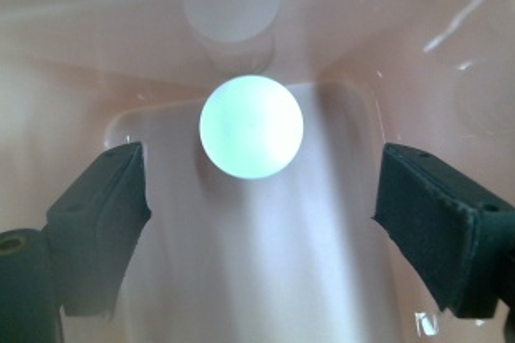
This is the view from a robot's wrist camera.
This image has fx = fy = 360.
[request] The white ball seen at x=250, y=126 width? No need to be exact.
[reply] Roughly 0.04 m.
